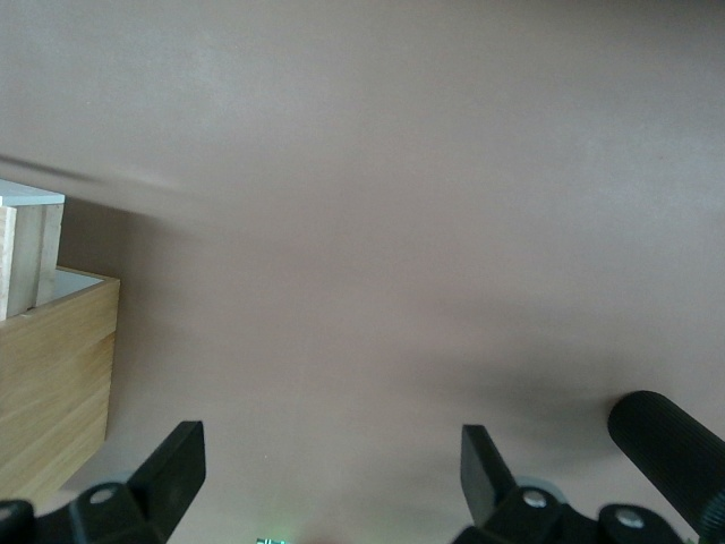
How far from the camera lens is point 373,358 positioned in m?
0.604

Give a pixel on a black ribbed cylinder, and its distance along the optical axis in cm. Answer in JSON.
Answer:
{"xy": [668, 435], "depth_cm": 52.1}

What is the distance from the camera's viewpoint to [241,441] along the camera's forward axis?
2.087ft

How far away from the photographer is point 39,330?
444mm

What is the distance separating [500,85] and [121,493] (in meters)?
0.549

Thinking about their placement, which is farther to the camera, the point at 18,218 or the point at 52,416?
the point at 52,416

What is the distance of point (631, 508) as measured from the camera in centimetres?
9.7

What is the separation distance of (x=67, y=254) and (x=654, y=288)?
0.783 meters

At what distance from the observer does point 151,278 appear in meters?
0.585

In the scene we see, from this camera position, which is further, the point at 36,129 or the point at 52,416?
the point at 36,129

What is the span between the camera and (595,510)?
651 mm

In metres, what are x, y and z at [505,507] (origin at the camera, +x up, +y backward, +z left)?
(-0.056, -0.104, -0.033)

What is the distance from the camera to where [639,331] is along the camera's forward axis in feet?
1.935

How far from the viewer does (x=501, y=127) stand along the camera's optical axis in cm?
53.4

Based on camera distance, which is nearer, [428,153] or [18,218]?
[18,218]

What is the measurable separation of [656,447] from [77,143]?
807mm

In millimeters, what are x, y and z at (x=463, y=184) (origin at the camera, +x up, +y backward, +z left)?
(112, -550, -124)

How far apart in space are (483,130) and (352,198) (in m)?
0.180
